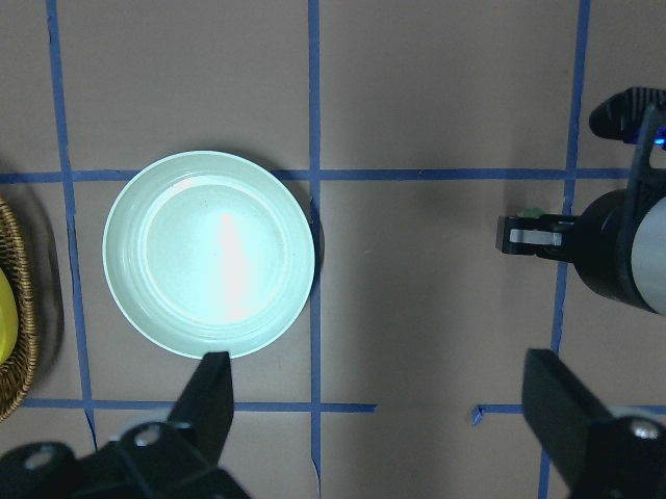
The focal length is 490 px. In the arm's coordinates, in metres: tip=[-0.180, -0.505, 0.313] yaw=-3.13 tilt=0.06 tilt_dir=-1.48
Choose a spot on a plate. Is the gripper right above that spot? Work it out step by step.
Plate: at (209, 250)
Spot straight below the gripper: (362, 241)
Gap right in the picture ≈ -0.147 m
Gap up in the picture ≈ -0.006 m
Picture right, in the arm's axes = (cos(yaw), sin(yaw)) = (cos(-3.13), sin(-3.13)) = (-1.000, -0.012)
Picture up, in the arm's axes = (-sin(yaw), cos(yaw)) = (0.012, -1.000)
Move = gap right × picture right + gap up × picture up = -0.147 × (-1.000, -0.012) + (-0.006) × (0.012, -1.000) = (0.147, 0.008) m
New position = tip + move = (-0.180, -0.505) + (0.147, 0.008) = (-0.033, -0.497) m
Distance to move = √(0.147² + 0.008²) = 0.147 m
Lined up (within 0.02 m)? 0.147 ≥ 0.02, so no
